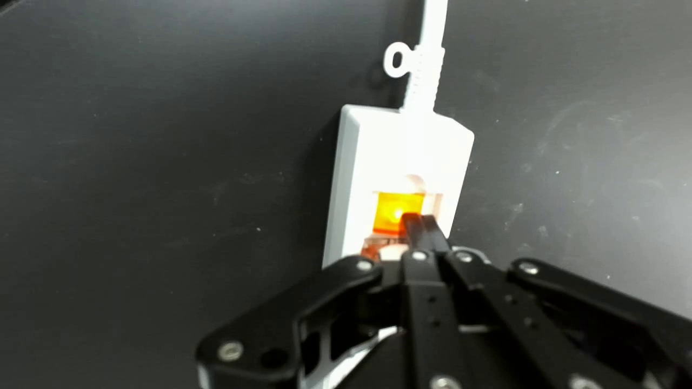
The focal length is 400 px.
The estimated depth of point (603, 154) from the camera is 230 millimeters.
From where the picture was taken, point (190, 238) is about 196 millimeters away.
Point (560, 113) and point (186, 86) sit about 188 millimeters from each other.
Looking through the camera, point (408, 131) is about 161 millimeters away.
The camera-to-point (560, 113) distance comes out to 213 millimeters.
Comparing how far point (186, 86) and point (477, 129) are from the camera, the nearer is point (186, 86).
